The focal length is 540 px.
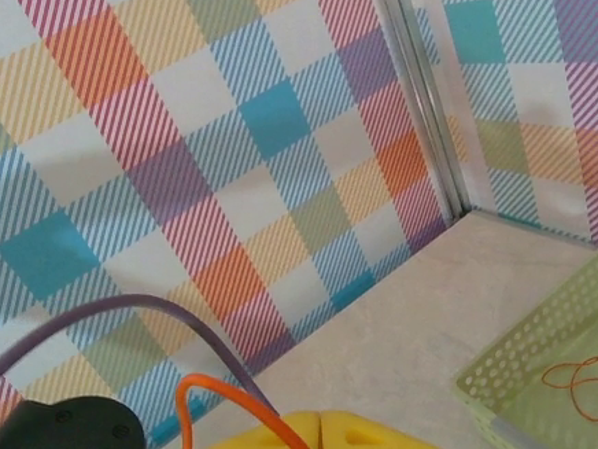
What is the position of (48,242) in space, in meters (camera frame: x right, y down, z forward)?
(-0.307, 0.022, 0.667)

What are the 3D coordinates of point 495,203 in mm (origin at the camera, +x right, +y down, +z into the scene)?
(330, -34, 895)

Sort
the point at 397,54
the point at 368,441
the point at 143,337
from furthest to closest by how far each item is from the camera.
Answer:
the point at 397,54
the point at 143,337
the point at 368,441

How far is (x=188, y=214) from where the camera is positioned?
744mm

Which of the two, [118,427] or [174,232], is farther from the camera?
[174,232]

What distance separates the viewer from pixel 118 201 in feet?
2.28

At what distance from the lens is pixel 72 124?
64.9 cm

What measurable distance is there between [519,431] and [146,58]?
0.58 m

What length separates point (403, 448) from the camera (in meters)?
0.07

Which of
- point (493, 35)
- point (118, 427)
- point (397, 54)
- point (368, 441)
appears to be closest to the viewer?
point (368, 441)

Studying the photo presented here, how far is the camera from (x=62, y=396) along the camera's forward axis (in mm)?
718

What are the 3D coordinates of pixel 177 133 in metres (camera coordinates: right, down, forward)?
(-0.158, -0.118, 0.711)

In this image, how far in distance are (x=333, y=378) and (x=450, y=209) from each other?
1.350ft

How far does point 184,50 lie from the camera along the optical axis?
691 mm

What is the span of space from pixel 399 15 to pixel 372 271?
0.41 m

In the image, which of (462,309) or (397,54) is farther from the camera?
(397,54)

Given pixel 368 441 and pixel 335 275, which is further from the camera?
pixel 335 275

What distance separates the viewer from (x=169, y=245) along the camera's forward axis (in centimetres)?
74.1

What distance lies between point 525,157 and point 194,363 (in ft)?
1.89

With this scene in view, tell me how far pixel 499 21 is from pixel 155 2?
43.3cm

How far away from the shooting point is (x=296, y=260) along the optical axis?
2.775 ft

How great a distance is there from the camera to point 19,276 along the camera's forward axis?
660mm

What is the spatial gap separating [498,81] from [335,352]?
1.449ft
